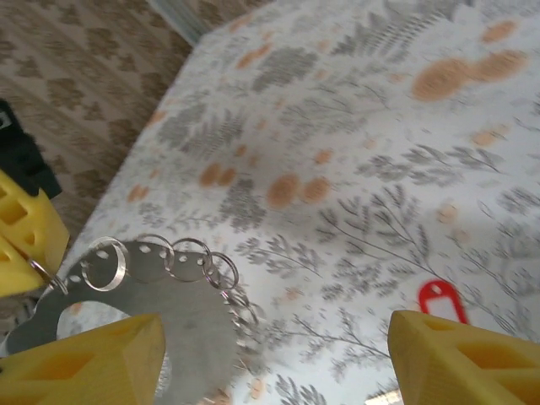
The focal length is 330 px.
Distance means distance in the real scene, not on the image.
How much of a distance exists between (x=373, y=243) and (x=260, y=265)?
11.0 cm

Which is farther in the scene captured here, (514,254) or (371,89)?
(371,89)

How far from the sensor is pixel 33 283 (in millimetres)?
145

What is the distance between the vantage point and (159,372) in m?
0.09

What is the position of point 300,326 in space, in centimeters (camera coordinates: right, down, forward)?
(2.2, 9.4, 25.0)

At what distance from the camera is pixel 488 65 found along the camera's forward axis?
25.8 centimetres

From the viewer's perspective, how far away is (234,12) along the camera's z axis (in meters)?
0.76

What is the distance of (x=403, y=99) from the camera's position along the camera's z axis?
0.29 metres

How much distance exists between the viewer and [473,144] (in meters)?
0.23

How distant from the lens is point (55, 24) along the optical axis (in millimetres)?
662

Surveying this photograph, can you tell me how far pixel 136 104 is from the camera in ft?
2.58

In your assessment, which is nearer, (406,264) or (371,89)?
(406,264)

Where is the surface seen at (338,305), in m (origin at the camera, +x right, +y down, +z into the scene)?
(0.048, 0.075, 0.239)

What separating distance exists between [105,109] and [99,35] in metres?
0.16

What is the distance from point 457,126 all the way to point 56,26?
776mm

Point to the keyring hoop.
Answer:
[190,312]

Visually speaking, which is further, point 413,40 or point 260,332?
point 413,40

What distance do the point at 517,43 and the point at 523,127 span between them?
83 mm
